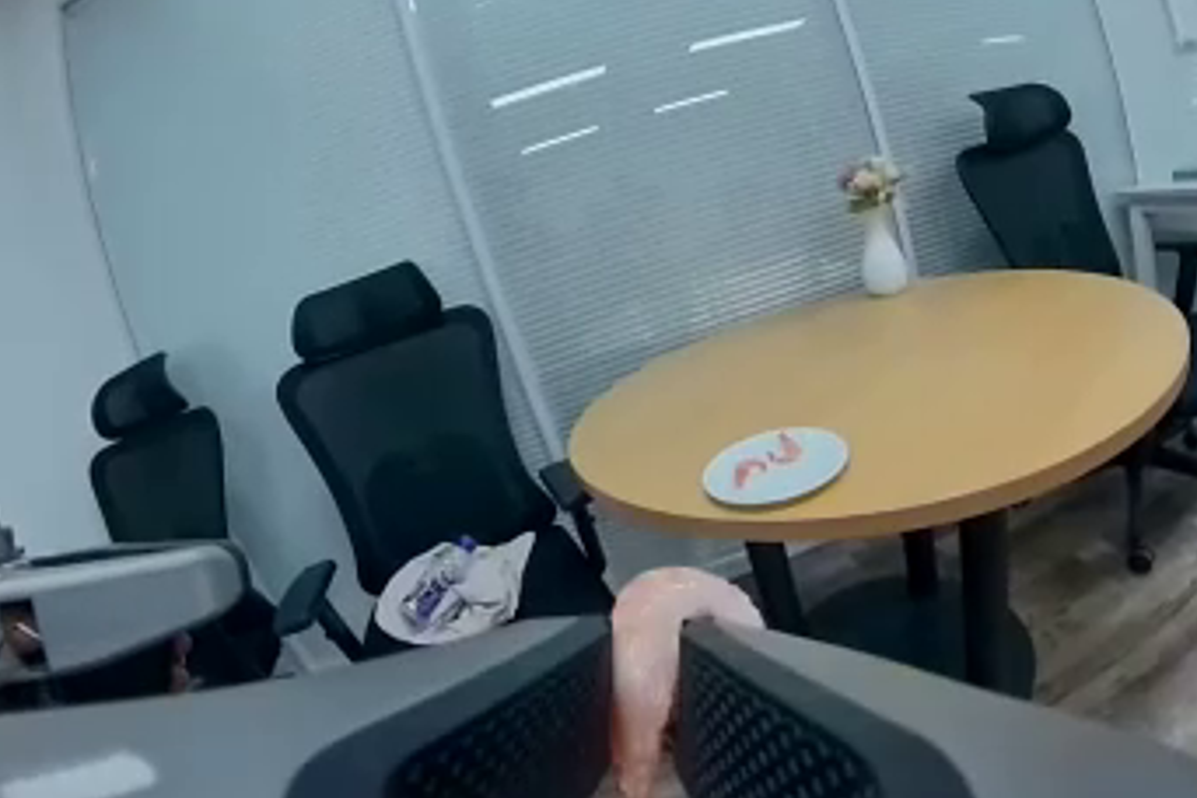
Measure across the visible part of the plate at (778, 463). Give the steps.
True size: about 15.3 cm
Edge pixels: (701, 483), (849, 454)
Size in the image = sqrt((849 - 701)^2 + (483 - 454)^2) = 151 px
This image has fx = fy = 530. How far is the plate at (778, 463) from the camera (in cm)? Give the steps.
Distance = focal length * true size / size in the image = 530 * 15.3 / 151 = 53.7 cm
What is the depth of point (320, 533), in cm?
131.1
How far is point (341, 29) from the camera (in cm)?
108.8
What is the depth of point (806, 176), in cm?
128.7
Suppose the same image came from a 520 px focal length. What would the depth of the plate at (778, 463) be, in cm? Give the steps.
Distance = focal length * true size / size in the image = 520 * 15.3 / 151 = 52.7 cm
